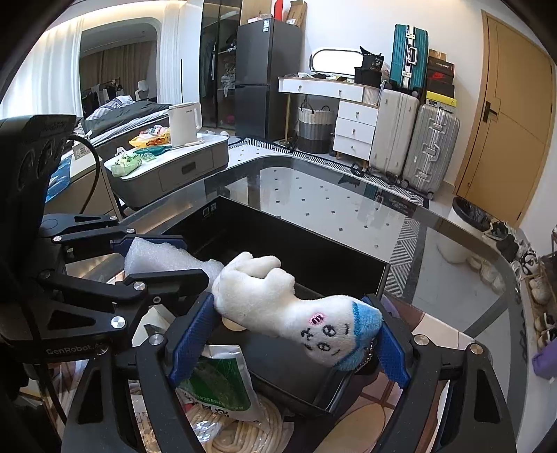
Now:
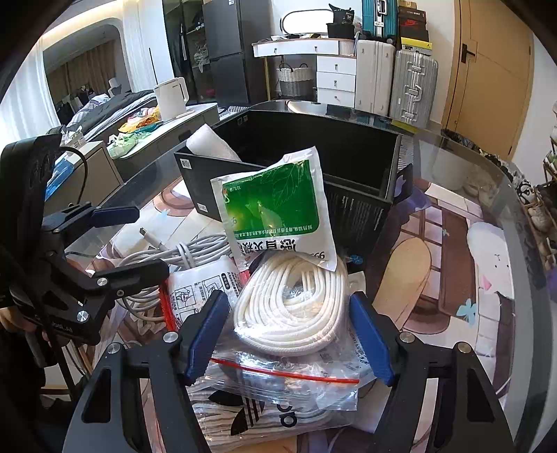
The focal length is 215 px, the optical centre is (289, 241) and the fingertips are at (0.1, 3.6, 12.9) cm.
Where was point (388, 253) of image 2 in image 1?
[333, 422]
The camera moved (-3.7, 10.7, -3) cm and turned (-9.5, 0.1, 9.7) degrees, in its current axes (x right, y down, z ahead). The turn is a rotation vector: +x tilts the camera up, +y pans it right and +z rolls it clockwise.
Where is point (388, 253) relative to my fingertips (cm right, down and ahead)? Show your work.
In image 1: (333, 422)
Lens distortion: too large to triangulate
Estimated depth ≈ 17.1 cm
Right of the camera ≈ 8.6 cm
Down from the camera ≈ 1.0 cm
Offset = (right, down, depth) - fingertips = (8.6, 1.0, 17.1) - (0.1, 3.6, 12.9) = (8.5, -2.6, 4.2) cm
Between the fingers? no
